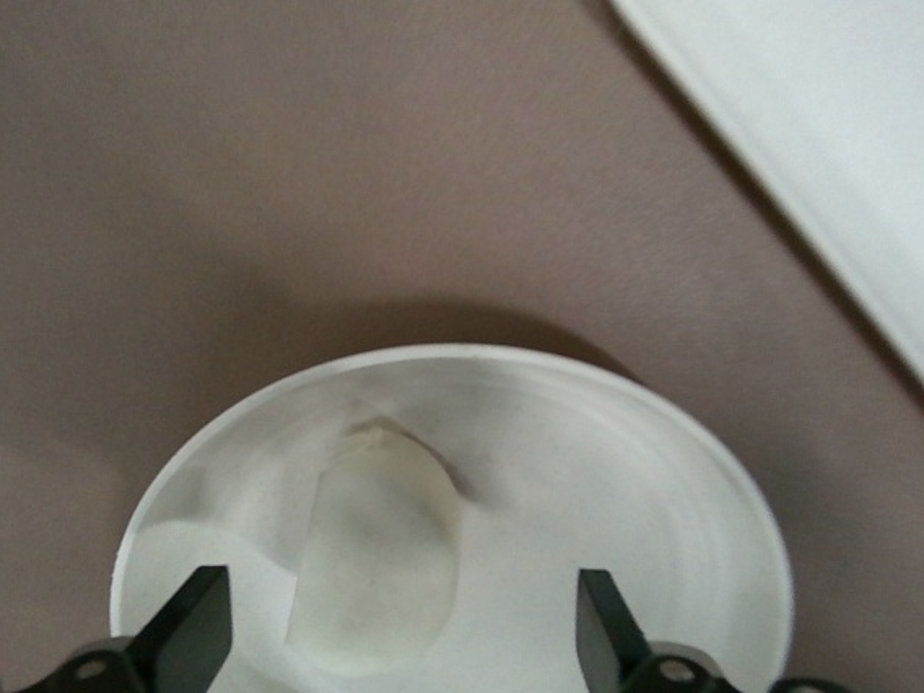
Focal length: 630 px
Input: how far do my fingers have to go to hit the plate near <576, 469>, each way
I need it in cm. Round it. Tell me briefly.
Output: It needs 5 centimeters right, 3 centimeters up and 3 centimeters forward.
